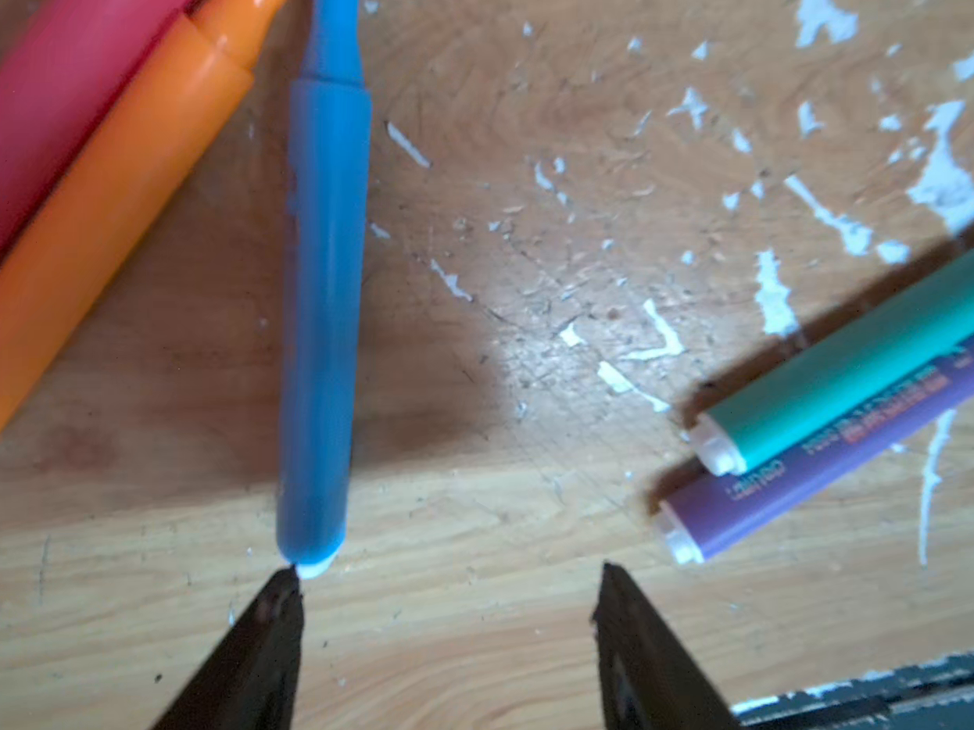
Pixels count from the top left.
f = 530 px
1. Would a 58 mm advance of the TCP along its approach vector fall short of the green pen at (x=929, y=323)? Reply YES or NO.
NO.
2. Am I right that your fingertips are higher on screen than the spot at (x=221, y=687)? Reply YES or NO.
YES.
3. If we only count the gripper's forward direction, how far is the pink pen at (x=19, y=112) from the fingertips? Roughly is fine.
About 3 cm.
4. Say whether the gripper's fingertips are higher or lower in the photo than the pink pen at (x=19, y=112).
Lower.
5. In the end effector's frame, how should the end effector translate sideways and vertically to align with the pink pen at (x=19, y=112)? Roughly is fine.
7 cm left, 7 cm up.
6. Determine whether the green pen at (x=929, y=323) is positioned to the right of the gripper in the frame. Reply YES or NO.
YES.
